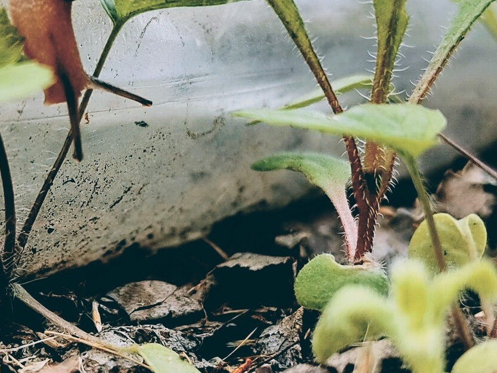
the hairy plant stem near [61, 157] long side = 3.8 centimeters.
